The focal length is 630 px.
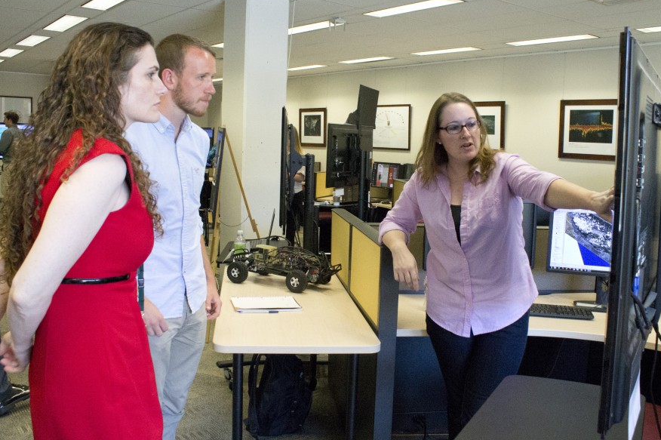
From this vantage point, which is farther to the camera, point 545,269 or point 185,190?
point 545,269

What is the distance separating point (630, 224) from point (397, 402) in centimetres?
245

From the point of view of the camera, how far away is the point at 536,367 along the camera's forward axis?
9.71 feet

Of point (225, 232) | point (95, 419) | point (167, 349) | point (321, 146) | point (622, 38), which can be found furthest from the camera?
point (321, 146)

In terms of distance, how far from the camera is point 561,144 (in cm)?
762

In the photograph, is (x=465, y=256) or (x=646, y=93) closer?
(x=646, y=93)

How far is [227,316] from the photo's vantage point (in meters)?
2.31

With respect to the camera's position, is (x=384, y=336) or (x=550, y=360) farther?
(x=550, y=360)

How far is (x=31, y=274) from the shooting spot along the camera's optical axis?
42.7 inches

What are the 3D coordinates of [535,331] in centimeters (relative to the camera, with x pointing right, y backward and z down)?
(76, -233, 41)

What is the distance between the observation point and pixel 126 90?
1310 mm

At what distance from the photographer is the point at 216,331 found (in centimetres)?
211

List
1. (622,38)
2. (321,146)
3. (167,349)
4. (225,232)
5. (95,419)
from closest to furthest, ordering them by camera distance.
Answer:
1. (622,38)
2. (95,419)
3. (167,349)
4. (225,232)
5. (321,146)

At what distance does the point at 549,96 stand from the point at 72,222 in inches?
296

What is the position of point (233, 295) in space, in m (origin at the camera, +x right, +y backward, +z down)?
(-0.40, -2.63, 0.31)

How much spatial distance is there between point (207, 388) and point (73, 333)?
234 centimetres

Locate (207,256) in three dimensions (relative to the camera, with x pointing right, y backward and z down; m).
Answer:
(-0.41, -2.12, 0.12)

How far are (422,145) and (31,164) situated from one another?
1239 mm

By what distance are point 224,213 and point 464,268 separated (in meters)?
4.02

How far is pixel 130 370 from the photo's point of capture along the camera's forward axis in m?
1.25

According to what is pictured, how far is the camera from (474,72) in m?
8.61

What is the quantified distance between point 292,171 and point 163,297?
143 cm

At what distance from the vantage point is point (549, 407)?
108 centimetres
